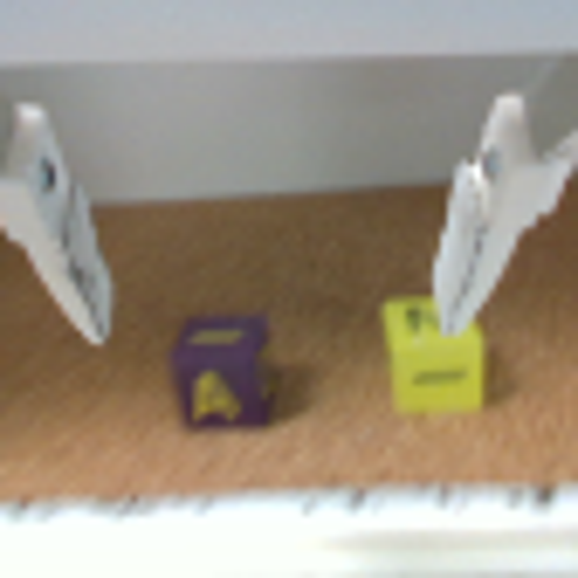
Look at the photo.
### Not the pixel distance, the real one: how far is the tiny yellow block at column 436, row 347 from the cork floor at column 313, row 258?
148 mm

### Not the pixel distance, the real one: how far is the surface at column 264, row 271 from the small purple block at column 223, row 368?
137 mm

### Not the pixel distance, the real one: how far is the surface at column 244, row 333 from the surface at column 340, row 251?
146 mm

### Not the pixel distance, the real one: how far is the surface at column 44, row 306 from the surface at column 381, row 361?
180 mm

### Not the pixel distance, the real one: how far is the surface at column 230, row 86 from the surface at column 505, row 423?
286 mm

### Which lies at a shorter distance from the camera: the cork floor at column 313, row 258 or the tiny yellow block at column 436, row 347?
the tiny yellow block

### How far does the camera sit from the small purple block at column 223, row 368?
264 mm

